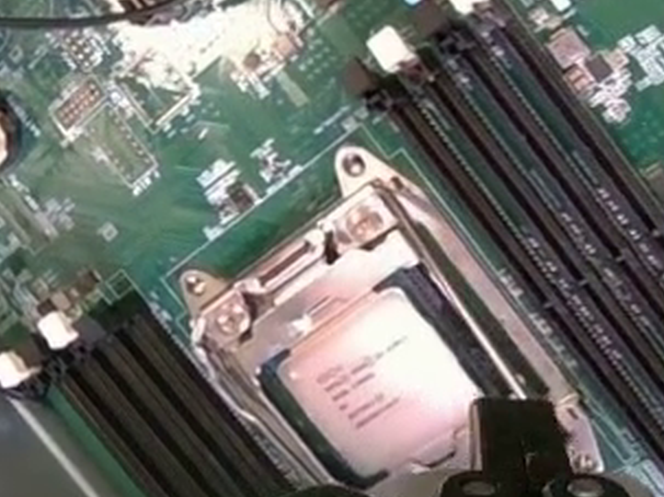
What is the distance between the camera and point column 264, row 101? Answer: about 213 millimetres
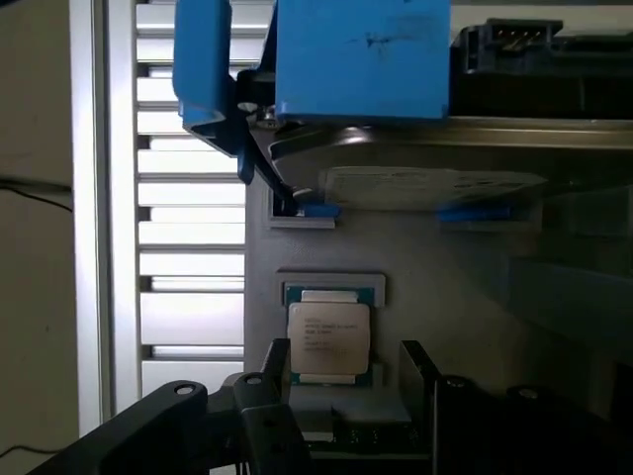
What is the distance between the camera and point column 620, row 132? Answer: about 64 millimetres
